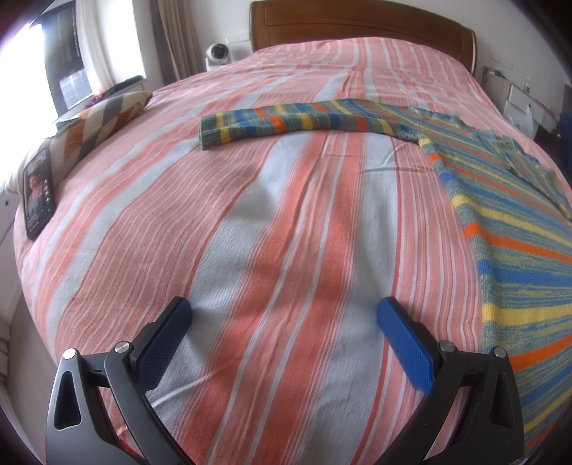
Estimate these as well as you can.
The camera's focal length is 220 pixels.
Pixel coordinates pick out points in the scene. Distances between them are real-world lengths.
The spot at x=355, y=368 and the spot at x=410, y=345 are 0.023 m apart.
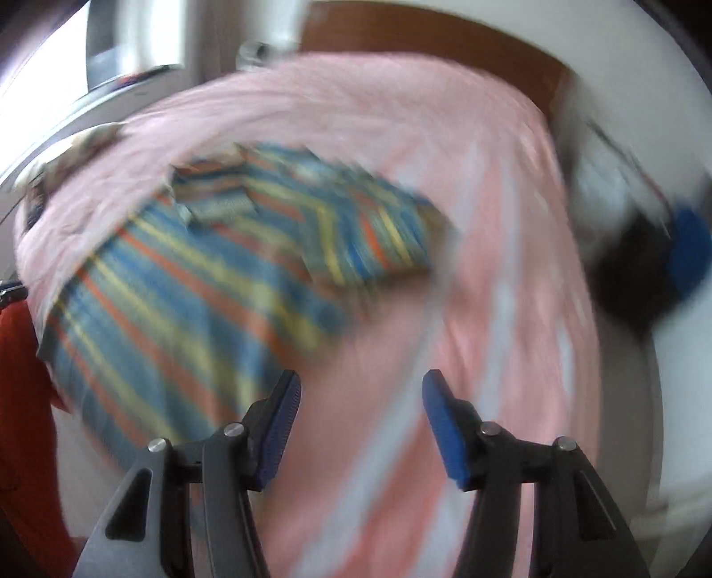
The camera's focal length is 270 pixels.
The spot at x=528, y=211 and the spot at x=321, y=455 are 0.518 m apart.
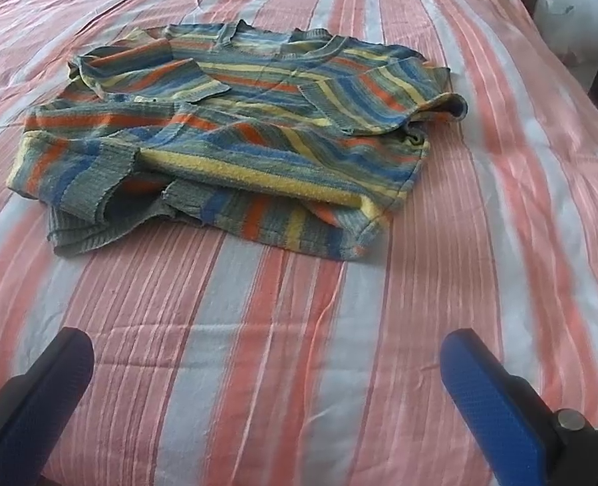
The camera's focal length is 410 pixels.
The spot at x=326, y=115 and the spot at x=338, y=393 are 0.249 m apart.
